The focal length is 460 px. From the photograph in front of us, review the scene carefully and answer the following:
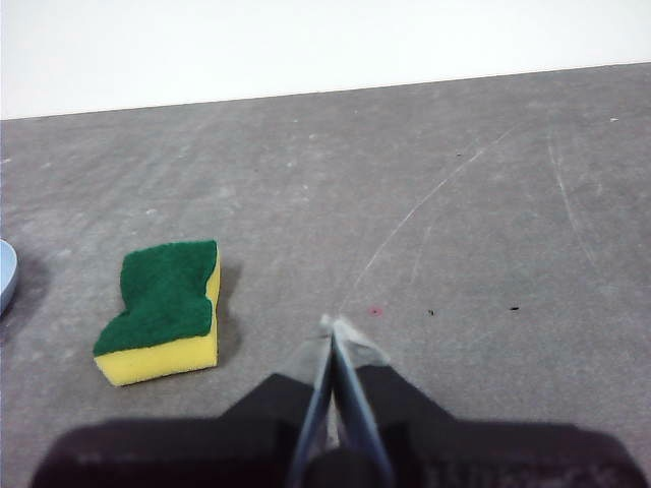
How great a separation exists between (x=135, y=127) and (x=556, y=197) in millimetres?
590

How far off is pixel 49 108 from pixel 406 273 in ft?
2.48

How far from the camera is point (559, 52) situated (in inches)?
27.33

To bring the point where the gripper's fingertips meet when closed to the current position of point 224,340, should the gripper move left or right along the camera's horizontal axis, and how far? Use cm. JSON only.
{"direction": "left", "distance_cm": 7.2}

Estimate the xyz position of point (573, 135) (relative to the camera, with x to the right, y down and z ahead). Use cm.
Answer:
(26.3, -11.8, 50.6)

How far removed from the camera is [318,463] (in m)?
0.08

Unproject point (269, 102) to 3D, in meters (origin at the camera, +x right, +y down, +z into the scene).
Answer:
(-0.104, -0.226, 0.739)

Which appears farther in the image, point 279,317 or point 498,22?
point 498,22

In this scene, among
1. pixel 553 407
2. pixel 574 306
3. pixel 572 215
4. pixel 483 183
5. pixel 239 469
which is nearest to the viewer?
pixel 239 469

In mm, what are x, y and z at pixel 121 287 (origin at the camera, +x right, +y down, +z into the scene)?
(-146, 31, 317)

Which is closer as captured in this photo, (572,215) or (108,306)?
(108,306)

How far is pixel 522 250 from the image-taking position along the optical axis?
1.141 feet

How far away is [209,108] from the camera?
29.38 inches

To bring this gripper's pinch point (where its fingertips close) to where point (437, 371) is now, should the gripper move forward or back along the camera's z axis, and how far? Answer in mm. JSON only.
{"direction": "forward", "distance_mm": 130}

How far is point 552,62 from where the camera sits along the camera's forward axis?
70.3 cm

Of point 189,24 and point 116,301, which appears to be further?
point 189,24

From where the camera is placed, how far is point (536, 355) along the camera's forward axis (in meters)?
0.27

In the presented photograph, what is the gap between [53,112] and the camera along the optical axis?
0.80 metres

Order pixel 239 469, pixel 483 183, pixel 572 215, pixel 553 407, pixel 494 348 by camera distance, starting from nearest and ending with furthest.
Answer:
pixel 239 469 < pixel 553 407 < pixel 494 348 < pixel 572 215 < pixel 483 183

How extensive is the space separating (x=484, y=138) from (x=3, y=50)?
76.7 cm

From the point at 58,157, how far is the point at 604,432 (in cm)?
67.4

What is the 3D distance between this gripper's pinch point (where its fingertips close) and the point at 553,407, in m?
0.16

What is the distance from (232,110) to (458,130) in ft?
1.18

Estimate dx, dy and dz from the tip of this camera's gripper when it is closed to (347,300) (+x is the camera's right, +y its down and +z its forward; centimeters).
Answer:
(1.0, 1.5, 18.9)

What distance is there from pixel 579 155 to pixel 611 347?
0.873 ft

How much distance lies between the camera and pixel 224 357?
0.29 m

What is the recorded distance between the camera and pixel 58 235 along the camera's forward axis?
0.44 m
